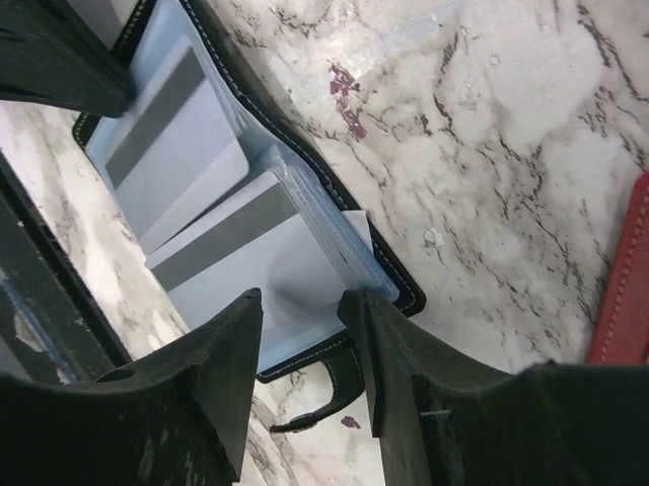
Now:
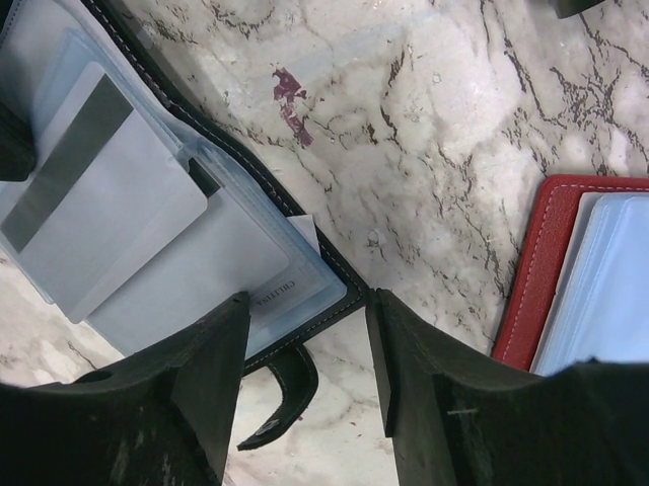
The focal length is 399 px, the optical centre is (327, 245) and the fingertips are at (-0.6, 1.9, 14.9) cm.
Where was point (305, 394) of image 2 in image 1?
[350, 394]
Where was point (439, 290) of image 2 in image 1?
[507, 304]
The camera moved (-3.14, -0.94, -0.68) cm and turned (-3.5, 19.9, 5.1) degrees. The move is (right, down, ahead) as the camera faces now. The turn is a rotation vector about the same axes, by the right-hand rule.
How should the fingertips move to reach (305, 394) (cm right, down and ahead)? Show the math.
Match in image 1: (350, 394)
Lens distortion: small
Corrected for the turn = (350, 394) rotated by (3.5, -19.9, -5.1) degrees = (222, 375)
Parallax in x = 222 - 305 = -83 px
Pixels from centre = 222 - 327 = -105 px
Depth = (focal length * move right - pixels from centre * move ahead) / parallax = (399 * (-3.14) - (-105) * (-0.68)) / (-83) = (-1252.86 - 71.4) / (-83) = -1324.26 / (-83) = 16.0 cm
Right of the camera = (x - centre x) * depth / focal length = (305 - 327) * 16.0 / 399 = -0.9 cm
Down from the camera = (y - centre y) * depth / focal length = (394 - 245) * 16.0 / 399 = 6.0 cm
From the fingertips = (right, down, depth) - fingertips = (-0.9, 6.0, 16.0) - (-0.6, 1.9, 14.9) = (-0.3, 4.1, 1.1) cm
Would closing now pinch that exact spot? no
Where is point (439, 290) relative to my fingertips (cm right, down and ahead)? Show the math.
Match in image 1: (507, 304)
Lens distortion: small
Corrected for the turn = (507, 304) rotated by (3.5, -19.9, -5.1) degrees = (360, 266)
Parallax in x = 360 - 439 = -79 px
Pixels from centre = 360 - 327 = 33 px
Depth = (focal length * move right - pixels from centre * move ahead) / parallax = (399 * (-3.14) - 33 * (-0.68)) / (-79) = (-1252.86 - (-22.44)) / (-79) = -1230.42 / (-79) = 15.6 cm
Right of the camera = (x - centre x) * depth / focal length = (439 - 327) * 15.6 / 399 = 4.4 cm
Down from the camera = (y - centre y) * depth / focal length = (290 - 245) * 15.6 / 399 = 1.8 cm
From the fingertips = (right, down, depth) - fingertips = (4.4, 1.8, 15.6) - (-0.6, 1.9, 14.9) = (5.0, -0.1, 0.7) cm
Would closing now pinch that exact spot? maybe
